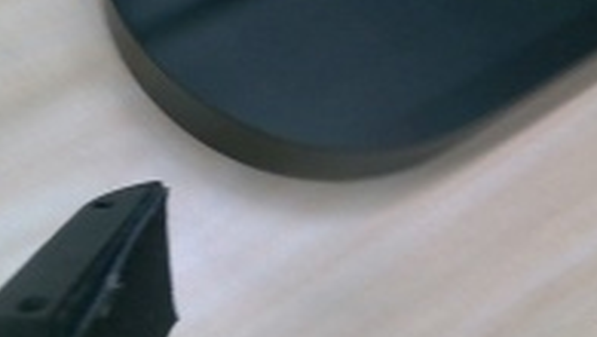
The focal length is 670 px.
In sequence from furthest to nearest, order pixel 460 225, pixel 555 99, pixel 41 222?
pixel 555 99 > pixel 460 225 > pixel 41 222

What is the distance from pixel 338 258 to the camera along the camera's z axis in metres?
0.205

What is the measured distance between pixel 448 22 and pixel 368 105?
4.7 cm

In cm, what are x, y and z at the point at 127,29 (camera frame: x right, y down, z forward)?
(-4.7, -3.8, 18.6)

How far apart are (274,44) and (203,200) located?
0.059 metres

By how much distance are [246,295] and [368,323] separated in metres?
0.038

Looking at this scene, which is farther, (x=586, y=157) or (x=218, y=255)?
(x=586, y=157)

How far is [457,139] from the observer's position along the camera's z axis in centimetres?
21.0

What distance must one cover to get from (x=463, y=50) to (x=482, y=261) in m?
0.077

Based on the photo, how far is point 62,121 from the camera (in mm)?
205

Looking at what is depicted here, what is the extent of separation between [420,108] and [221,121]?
0.250ft

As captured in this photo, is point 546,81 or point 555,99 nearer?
point 546,81

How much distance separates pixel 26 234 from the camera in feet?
0.633

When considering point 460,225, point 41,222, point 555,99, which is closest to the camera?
point 41,222

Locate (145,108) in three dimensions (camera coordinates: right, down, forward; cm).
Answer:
(-4.8, -1.9, 21.1)

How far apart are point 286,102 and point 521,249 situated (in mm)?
92

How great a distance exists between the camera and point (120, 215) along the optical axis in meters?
0.089

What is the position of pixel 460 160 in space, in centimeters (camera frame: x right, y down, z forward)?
(5.5, -0.3, 22.3)

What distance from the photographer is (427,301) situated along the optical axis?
0.206 meters

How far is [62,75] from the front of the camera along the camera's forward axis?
8.28 inches

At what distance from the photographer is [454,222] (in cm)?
21.6

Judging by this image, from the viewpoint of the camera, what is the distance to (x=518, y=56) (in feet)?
0.789
